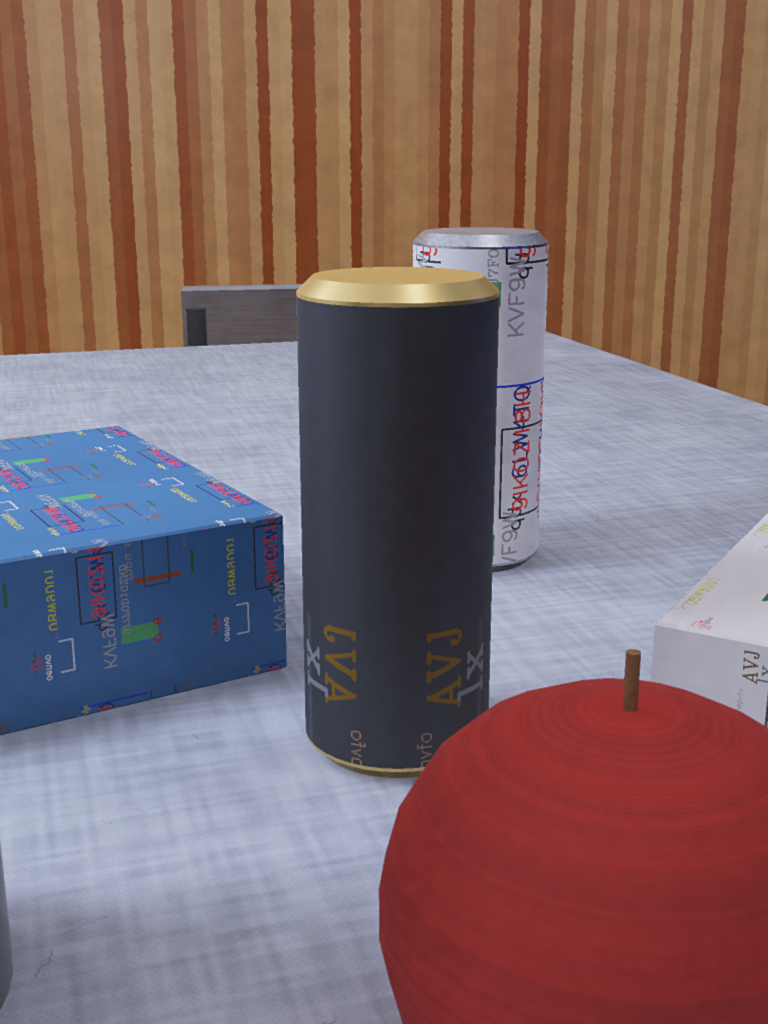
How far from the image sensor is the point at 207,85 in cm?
328.7

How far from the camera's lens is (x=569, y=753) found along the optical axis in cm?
19.4

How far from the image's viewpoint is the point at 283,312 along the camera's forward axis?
1.783 meters

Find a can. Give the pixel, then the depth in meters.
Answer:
(396, 509), 0.312 meters

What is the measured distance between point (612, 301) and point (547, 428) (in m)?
2.996

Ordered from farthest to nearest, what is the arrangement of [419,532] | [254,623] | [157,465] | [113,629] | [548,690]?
[157,465], [254,623], [113,629], [419,532], [548,690]

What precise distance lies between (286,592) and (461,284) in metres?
0.202

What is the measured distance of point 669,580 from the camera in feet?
1.613

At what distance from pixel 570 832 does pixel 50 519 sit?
24.8cm

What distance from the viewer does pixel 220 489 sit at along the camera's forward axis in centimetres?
42.1

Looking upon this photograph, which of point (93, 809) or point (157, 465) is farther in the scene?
point (157, 465)

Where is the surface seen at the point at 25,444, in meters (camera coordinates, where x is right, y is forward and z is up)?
(-0.141, 0.485, 0.027)

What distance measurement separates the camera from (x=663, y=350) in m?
3.708

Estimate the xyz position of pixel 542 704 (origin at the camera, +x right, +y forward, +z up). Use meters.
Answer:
(0.027, 0.210, -0.033)

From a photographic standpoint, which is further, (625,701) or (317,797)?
(317,797)

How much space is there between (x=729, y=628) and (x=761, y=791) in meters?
0.133

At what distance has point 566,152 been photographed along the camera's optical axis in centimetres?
349.3

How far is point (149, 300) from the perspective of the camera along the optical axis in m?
3.421
